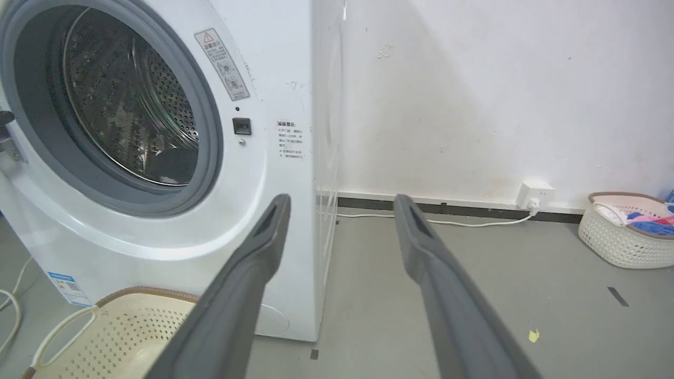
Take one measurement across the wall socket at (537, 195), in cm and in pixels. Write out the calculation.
Physical size: about 11.6 cm
Opposite edges: (517, 194), (553, 197)
Size in the image = sqrt((553 - 517)^2 + (197 - 194)^2) = 36 px
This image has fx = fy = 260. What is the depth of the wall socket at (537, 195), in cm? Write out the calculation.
Depth = focal length * physical size / size in the image = 260 * 11.6 / 36 = 83.8 cm
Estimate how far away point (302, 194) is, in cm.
34.9
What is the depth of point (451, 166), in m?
0.872
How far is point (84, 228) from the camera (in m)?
0.452
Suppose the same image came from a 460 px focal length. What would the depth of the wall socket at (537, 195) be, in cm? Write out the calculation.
Depth = focal length * physical size / size in the image = 460 * 11.6 / 36 = 148.2 cm
